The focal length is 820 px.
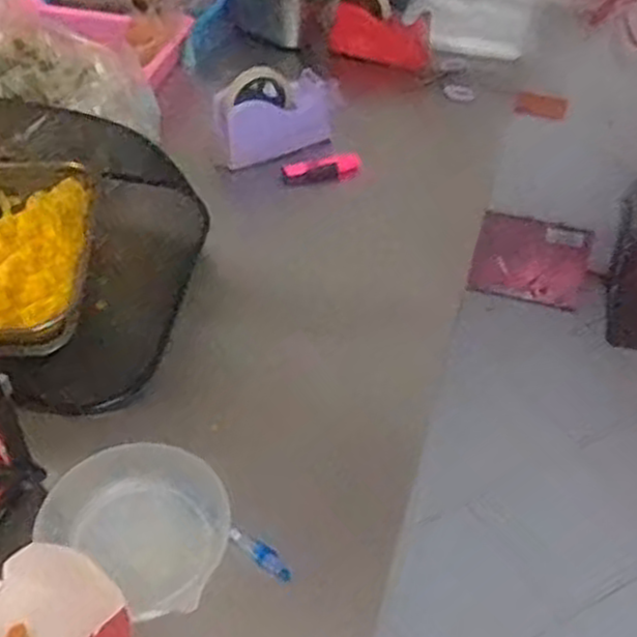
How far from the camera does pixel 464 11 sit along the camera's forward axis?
121.3cm

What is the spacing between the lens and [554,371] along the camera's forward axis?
1187 mm

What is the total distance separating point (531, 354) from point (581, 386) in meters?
0.086

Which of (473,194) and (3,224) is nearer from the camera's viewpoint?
(3,224)

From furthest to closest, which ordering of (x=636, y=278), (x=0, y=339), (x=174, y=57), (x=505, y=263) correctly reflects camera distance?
(x=505, y=263)
(x=636, y=278)
(x=174, y=57)
(x=0, y=339)

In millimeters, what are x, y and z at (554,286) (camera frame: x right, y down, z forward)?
(407, -54, 1423)

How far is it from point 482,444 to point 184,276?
1.619ft

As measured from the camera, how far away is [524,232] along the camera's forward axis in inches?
55.44

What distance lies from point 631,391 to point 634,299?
0.618 ft

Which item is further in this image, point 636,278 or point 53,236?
point 636,278

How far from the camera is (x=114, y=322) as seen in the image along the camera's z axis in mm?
778

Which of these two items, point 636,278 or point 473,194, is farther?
point 636,278

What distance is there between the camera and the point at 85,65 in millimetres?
950

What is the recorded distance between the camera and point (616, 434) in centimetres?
121.7

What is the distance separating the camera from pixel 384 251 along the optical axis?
99.2 cm

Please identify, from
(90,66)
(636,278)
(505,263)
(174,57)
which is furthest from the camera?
(505,263)

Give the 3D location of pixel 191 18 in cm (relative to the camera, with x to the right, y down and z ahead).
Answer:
(-15.8, -37.0, 105.0)

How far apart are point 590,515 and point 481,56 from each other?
0.668m

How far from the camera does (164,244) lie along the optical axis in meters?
0.795

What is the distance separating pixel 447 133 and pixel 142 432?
0.557m

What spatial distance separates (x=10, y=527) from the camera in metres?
0.610

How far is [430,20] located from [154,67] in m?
0.359

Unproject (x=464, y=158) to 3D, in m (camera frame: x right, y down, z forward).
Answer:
(0.184, -0.199, 1.051)
